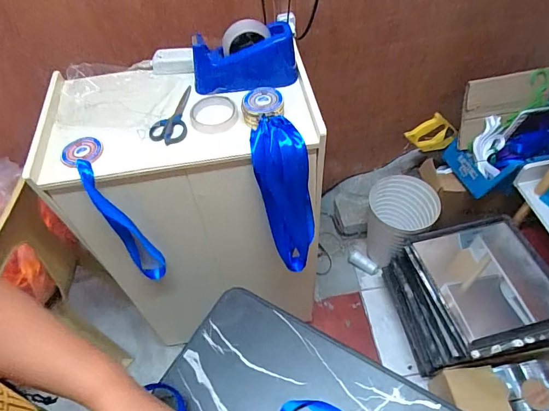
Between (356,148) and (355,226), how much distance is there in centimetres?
29.7

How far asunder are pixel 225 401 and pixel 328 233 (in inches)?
40.48

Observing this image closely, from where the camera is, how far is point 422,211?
1.280 metres

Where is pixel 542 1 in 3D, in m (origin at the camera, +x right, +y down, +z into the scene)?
(0.840, -0.639, 1.205)

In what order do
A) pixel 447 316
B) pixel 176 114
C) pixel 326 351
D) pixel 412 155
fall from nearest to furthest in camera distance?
pixel 326 351
pixel 176 114
pixel 447 316
pixel 412 155

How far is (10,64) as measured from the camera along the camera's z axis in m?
1.125

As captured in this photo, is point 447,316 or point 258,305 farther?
point 447,316

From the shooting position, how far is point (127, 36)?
3.502ft

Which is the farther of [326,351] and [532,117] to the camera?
[532,117]

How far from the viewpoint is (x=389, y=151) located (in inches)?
57.97

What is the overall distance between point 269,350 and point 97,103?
0.614 m

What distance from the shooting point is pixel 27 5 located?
1031 mm

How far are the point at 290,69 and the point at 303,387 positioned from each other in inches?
23.30

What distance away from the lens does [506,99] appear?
116.1cm

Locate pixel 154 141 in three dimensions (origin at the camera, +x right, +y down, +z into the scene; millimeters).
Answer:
(-228, -121, 728)

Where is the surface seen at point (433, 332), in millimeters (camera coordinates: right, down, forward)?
(444, 353, 1069)

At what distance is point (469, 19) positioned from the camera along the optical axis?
1210 mm

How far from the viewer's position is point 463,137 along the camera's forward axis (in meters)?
1.195

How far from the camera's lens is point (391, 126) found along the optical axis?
138.3 cm

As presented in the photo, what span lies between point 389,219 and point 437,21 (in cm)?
63.7

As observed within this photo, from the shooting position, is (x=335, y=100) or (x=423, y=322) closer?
(x=423, y=322)

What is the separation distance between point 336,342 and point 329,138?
88.6 centimetres

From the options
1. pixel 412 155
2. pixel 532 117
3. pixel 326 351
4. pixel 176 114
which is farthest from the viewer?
pixel 412 155
